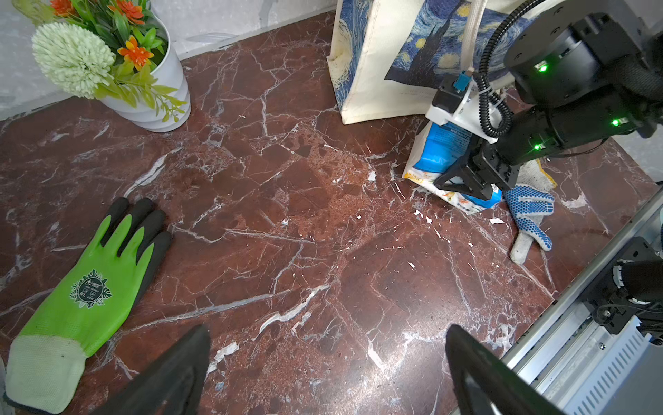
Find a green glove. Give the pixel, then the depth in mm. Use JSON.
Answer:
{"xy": [90, 280], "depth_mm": 300}

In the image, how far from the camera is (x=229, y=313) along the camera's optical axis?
32.7cm

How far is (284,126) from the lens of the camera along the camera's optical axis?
429 mm

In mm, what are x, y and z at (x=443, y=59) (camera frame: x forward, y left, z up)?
(349, -171, 206)

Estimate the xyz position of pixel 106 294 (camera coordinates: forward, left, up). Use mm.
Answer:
(299, 289, -107)

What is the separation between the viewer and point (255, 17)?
492 millimetres

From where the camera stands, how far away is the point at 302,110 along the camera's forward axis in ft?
1.46

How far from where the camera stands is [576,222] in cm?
45.3

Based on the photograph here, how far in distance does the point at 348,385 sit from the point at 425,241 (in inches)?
9.26

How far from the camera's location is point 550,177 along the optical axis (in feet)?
1.52

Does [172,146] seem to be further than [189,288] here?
Yes

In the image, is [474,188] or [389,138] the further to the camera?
[389,138]

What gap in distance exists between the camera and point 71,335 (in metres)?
0.28

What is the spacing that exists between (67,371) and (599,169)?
0.96m

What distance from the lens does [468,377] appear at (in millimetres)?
81

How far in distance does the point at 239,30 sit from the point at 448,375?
69.7 cm

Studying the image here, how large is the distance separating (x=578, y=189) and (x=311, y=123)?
1.834ft

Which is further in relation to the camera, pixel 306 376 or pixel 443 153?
pixel 443 153
